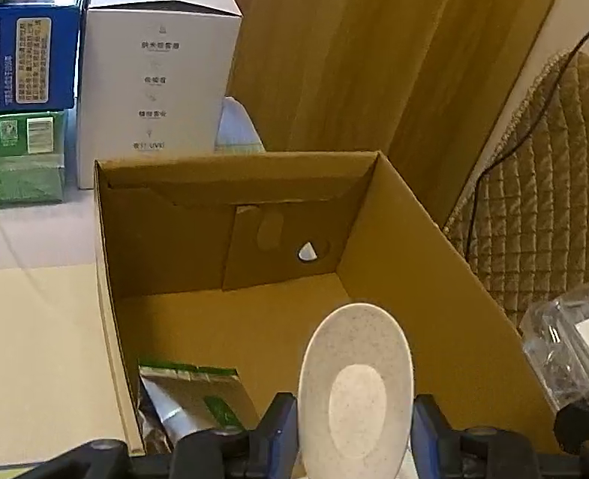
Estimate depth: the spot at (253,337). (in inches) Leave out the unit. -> 16.8
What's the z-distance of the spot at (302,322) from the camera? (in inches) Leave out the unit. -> 17.6
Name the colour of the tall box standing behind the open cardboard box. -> White
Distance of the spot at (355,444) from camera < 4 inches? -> No.
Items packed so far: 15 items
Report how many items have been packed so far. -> 15 items
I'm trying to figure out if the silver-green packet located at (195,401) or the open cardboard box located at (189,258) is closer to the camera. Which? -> silver-green packet
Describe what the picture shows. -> A dark gripper holds a pale speckled spoon-like object over an open cardboard box with a shiny packet inside, with other boxes and a wooden panel behind.
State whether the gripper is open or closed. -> The gripper is closed around a pale, speckled object.
